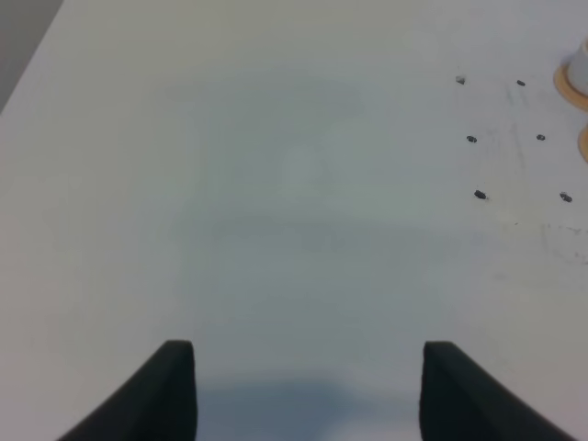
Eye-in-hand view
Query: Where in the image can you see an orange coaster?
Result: 568,84
